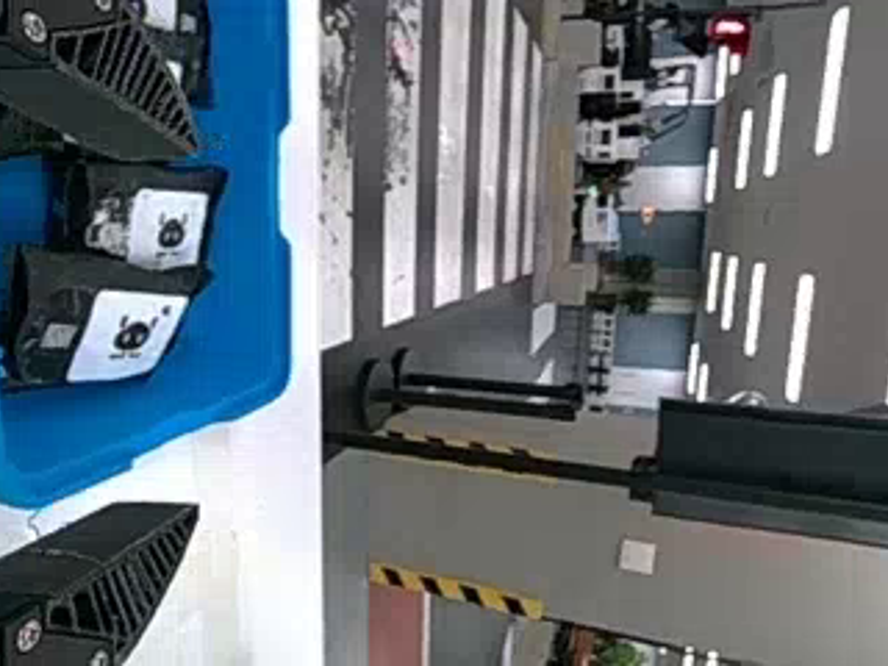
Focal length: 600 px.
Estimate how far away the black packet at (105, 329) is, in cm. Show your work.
True span ≈ 9.8 cm
Opposite edges: (6, 317), (174, 339)
Span in pixels = √((174 − 6)² + (339 − 317)²) = 169 px
Distance from the camera = focal length × true span ÷ span in pixels = 600 × 9.8 ÷ 169 = 34.8 cm
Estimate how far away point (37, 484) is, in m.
0.27
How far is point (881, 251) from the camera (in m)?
4.15
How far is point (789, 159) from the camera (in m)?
6.74
